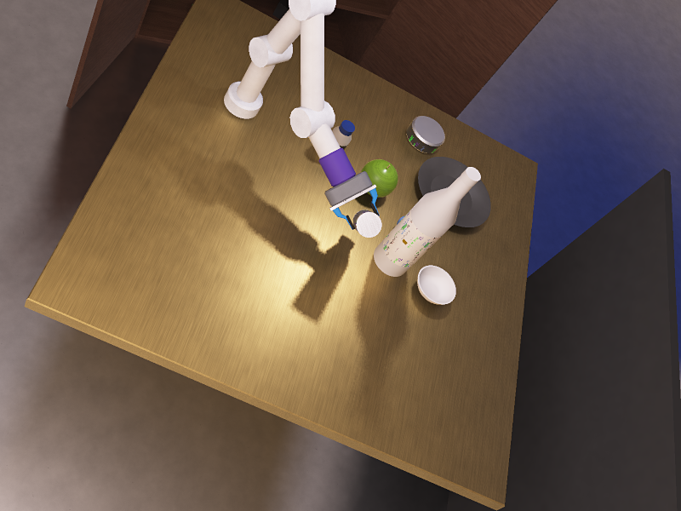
range the bowl at pixel (436, 285) to the bottle at pixel (367, 223) - 27 cm
nearer the camera, the bottle at pixel (367, 223) or the can at pixel (426, 134) - the bottle
the spot at (393, 255) to the can at pixel (426, 134) dist - 38 cm
the spot at (540, 1) distance to camera - 238 cm
direct distance the spot at (377, 255)–the spot at (540, 1) - 113 cm
